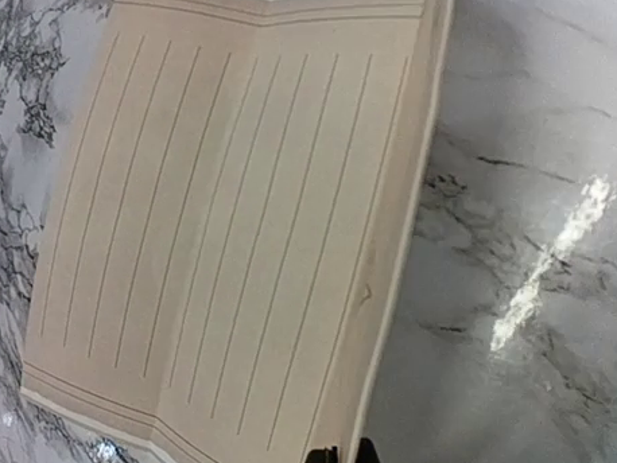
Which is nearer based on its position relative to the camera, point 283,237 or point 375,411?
point 375,411

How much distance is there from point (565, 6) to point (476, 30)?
0.090 feet

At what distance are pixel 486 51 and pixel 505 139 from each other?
2.7cm

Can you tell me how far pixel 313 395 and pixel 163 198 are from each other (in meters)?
0.086

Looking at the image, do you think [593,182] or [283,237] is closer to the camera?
[593,182]

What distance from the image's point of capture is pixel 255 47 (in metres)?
0.161

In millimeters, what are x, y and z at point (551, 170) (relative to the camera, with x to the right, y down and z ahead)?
(60, -15, 104)

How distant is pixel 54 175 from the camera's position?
23.2 cm

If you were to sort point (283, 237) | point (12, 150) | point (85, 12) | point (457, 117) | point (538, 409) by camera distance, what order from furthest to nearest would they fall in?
1. point (12, 150)
2. point (85, 12)
3. point (283, 237)
4. point (457, 117)
5. point (538, 409)

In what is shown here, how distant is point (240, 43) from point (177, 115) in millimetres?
35

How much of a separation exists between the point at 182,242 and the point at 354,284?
6.8 cm

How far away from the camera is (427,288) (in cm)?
11.7

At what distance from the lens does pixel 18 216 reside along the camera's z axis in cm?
25.4

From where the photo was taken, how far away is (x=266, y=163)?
5.86 inches

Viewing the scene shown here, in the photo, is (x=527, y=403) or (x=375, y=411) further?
(x=375, y=411)

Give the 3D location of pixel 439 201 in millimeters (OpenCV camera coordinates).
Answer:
(35, -8, 119)

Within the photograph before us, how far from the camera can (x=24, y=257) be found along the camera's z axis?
0.790 feet

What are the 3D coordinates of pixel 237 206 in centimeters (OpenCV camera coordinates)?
(-2.3, -0.8, 15.2)

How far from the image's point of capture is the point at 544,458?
0.309ft

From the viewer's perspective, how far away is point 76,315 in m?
0.161

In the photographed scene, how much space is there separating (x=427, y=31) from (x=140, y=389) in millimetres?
156

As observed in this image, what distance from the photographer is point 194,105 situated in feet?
0.533

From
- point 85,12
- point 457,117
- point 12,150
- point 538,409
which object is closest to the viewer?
point 538,409
